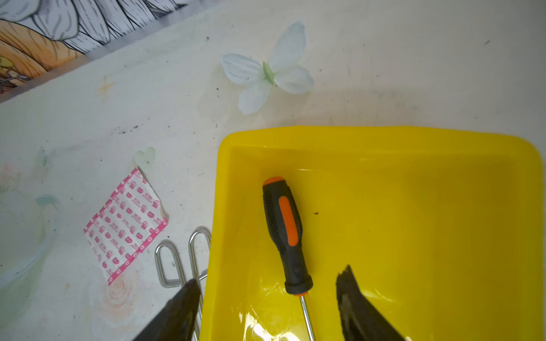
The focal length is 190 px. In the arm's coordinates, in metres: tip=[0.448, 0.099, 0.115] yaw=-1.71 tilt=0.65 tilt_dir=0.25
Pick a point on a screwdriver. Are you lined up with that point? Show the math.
Screwdriver: pixel (283, 219)
Spot straight below the gripper: (289, 252)
Error right in the picture ~ -0.004 m
Error up in the picture ~ 0.027 m
Picture right, in the arm's axes = (cos(yaw), sin(yaw)) = (cos(-1.71), sin(-1.71)) = (-0.139, -0.990)
Picture up, in the arm's axes = (-sin(yaw), cos(yaw)) = (0.990, -0.139)
Move = error right * picture right + error up * picture up = -0.004 * (-0.139, -0.990) + 0.027 * (0.990, -0.139) = (0.027, 0.000) m
Target = tip + move = (0.448, 0.099) + (0.027, 0.000) = (0.475, 0.099) m
Length of the move = sqrt(0.027**2 + 0.000**2) = 0.027 m
Lined up (within 0.02 m)? 0.027 >= 0.02, so no
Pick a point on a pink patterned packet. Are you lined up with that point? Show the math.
Pink patterned packet: pixel (129, 220)
Spot straight below the gripper: (289, 252)
Error right in the picture ~ -0.208 m
Error up in the picture ~ 0.021 m
Picture right, in the arm's axes = (cos(yaw), sin(yaw)) = (cos(-1.71), sin(-1.71)) = (-0.139, -0.990)
Picture up, in the arm's axes = (-sin(yaw), cos(yaw)) = (0.990, -0.139)
Move = error right * picture right + error up * picture up = -0.208 * (-0.139, -0.990) + 0.021 * (0.990, -0.139) = (0.050, 0.203) m
Target = tip + move = (0.448, 0.099) + (0.050, 0.203) = (0.498, 0.302) m
Length of the move = sqrt(0.050**2 + 0.203**2) = 0.209 m
Lined up (within 0.02 m)? 0.209 >= 0.02, so no
